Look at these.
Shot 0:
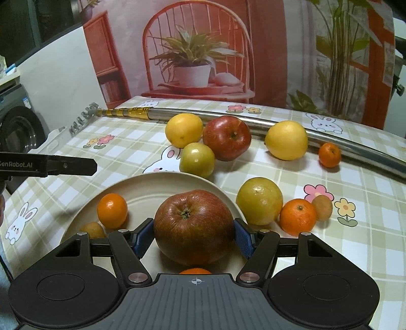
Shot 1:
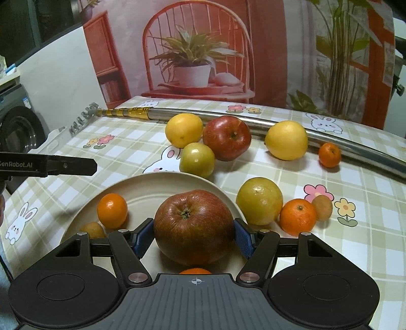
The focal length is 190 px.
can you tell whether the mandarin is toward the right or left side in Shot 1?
left
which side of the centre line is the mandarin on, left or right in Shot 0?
left
